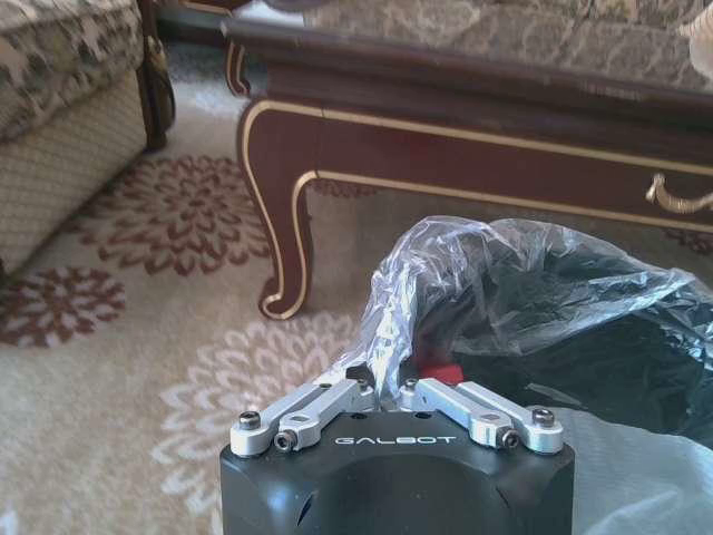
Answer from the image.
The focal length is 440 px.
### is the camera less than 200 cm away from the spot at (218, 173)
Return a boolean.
True

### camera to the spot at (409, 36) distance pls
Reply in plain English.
The camera is 55.9 cm from the spot at (409, 36).

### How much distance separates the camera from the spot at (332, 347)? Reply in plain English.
About 79.1 cm.

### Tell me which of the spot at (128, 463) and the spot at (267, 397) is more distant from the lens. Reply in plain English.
That would be the spot at (267, 397).

